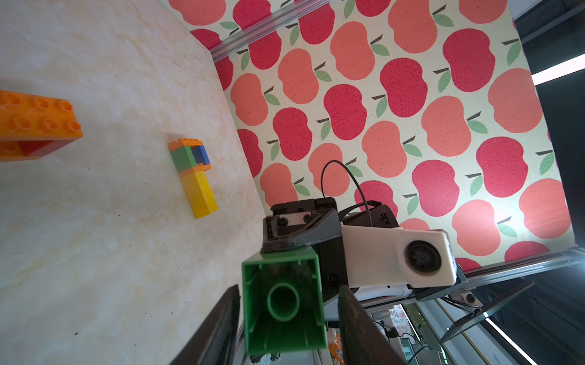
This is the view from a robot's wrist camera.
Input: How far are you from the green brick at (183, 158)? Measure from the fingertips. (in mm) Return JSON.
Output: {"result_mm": 345}
